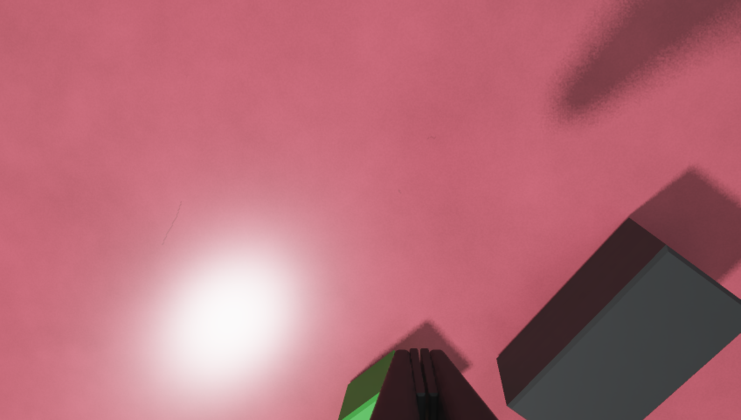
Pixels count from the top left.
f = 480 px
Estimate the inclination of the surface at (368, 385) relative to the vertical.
around 0°
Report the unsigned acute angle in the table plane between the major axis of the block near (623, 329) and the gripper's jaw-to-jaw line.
around 54°
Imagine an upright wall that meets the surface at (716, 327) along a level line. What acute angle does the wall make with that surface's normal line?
around 0°
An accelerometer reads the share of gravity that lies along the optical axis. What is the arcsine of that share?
around 73°
